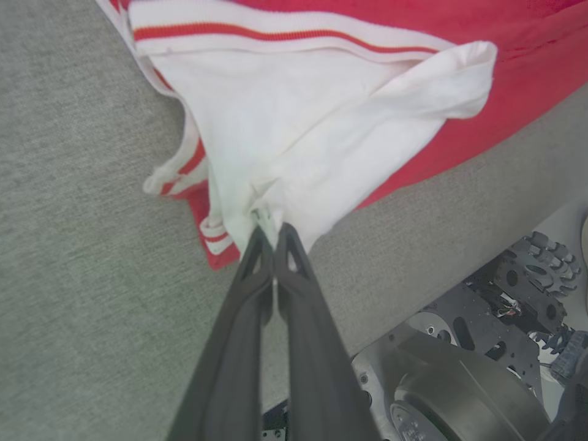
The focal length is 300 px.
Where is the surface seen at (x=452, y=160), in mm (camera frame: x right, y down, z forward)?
(93, -35, 174)

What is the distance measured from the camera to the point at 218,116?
0.11m

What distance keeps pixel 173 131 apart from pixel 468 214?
0.586 feet

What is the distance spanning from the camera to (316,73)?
4.83 inches

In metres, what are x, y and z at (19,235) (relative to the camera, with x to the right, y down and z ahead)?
(-0.104, 0.006, 0.109)

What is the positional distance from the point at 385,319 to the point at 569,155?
0.663 feet

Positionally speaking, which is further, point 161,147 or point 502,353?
point 502,353

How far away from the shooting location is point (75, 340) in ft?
0.39

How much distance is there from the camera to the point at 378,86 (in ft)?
0.42

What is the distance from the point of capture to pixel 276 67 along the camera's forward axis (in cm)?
11.8

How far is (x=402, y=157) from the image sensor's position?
0.421ft

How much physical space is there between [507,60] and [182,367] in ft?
0.77

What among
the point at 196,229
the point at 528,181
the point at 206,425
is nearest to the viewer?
the point at 206,425

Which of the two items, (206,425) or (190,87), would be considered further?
(190,87)

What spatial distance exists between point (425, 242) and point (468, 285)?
0.37 metres

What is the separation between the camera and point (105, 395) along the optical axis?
0.12 metres

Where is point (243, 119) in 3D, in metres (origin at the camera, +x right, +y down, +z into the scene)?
(-0.018, -0.037, 0.109)

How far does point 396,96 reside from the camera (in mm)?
122

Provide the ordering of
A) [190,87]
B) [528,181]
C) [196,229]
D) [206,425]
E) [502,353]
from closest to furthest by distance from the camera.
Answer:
[206,425] → [190,87] → [196,229] → [528,181] → [502,353]

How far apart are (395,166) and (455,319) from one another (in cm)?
43.3

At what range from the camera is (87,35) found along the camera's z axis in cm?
11.3

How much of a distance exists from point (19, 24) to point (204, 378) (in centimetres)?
14.7

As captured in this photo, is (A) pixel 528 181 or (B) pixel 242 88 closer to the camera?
(B) pixel 242 88
